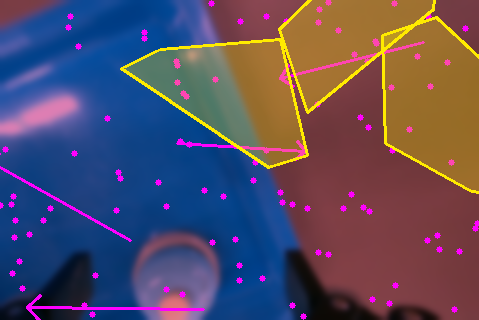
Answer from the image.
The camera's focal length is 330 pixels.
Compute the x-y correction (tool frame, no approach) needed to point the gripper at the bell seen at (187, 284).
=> I'd say 0.4cm to the left and 4.8cm down.
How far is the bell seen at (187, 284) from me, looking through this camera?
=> Somewhere near 22.5cm.
